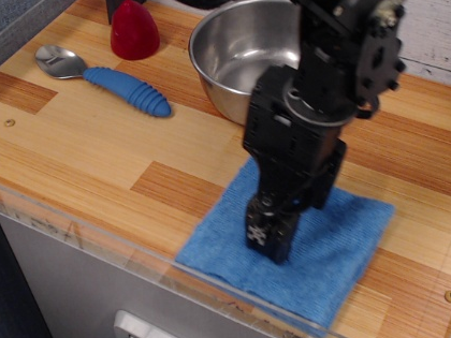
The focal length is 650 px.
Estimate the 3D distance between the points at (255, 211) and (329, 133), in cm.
6.1
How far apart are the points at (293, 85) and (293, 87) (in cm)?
0.1
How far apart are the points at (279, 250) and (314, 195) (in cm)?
6.8
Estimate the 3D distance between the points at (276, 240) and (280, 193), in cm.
3.3
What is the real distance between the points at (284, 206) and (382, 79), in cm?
8.9
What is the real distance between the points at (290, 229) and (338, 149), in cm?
7.1
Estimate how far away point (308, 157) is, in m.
0.357
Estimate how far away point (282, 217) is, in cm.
36.1
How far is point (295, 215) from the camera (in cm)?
36.4
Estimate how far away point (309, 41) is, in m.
0.322
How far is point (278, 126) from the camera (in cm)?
35.5
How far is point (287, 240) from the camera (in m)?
0.368
